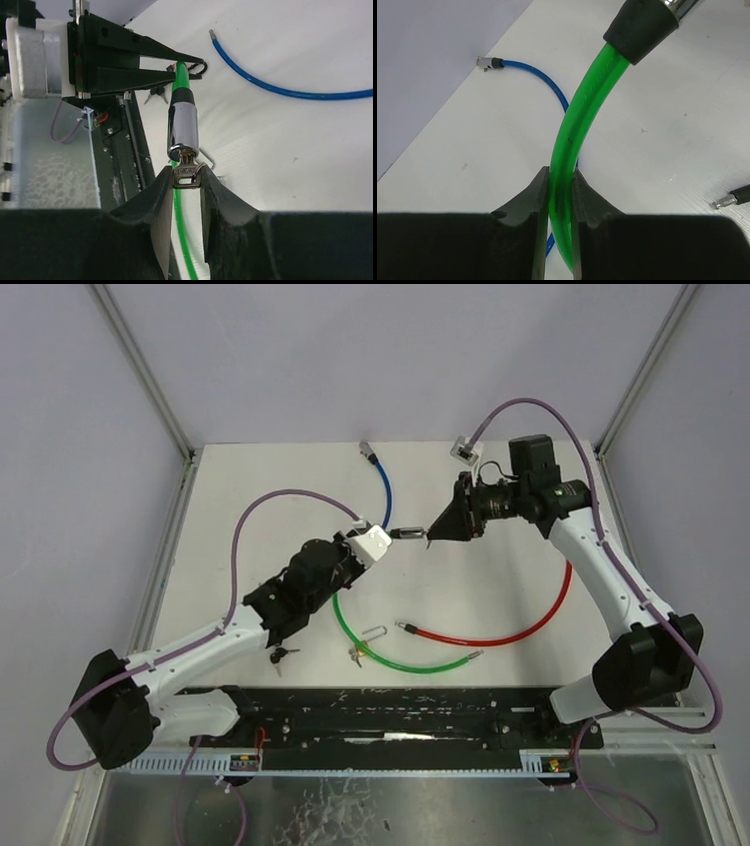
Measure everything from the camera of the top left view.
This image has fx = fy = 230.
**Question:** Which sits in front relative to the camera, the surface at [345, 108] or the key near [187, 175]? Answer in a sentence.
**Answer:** Looking at the surface at [345, 108] and the key near [187, 175], what sits nearer the lens is the key near [187, 175].

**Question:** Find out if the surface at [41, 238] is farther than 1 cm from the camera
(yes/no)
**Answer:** Yes.

